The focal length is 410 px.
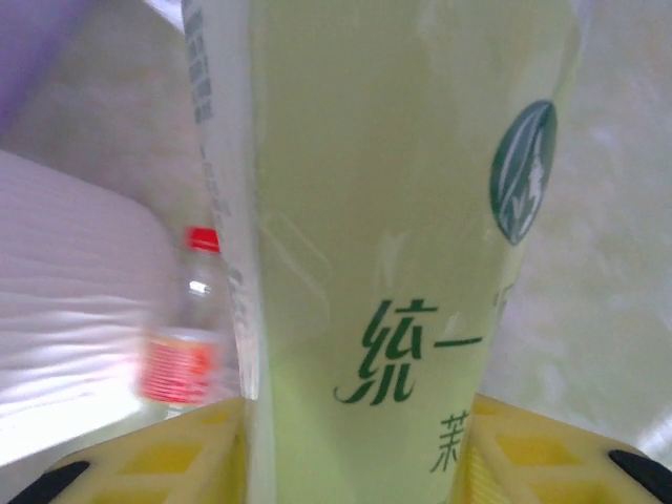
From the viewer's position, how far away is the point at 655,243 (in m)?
0.24

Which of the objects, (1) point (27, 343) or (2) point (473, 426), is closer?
(2) point (473, 426)

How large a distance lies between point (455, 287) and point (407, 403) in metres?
0.02

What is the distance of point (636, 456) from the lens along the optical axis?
0.06 metres

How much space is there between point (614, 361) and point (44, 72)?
0.62 meters

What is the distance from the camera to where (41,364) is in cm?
23.5

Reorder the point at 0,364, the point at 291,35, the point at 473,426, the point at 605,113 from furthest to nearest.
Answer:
the point at 605,113, the point at 0,364, the point at 473,426, the point at 291,35

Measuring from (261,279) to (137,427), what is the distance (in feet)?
1.23

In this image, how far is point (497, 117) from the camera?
0.183 ft

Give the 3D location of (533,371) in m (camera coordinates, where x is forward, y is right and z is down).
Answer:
(0.258, 0.124, 0.075)

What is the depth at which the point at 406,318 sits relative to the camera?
61 mm

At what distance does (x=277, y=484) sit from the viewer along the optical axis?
0.227 ft

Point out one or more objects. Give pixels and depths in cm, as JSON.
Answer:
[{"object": "green-lettered bottle", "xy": [399, 263], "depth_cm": 5.9}]

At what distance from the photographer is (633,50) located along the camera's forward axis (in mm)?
260

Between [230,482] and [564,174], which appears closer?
[230,482]

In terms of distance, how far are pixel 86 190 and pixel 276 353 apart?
30.0 cm

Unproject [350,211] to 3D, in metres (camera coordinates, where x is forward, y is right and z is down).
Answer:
(0.058, 0.002, -0.006)

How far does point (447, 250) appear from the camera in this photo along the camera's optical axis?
6.0 cm
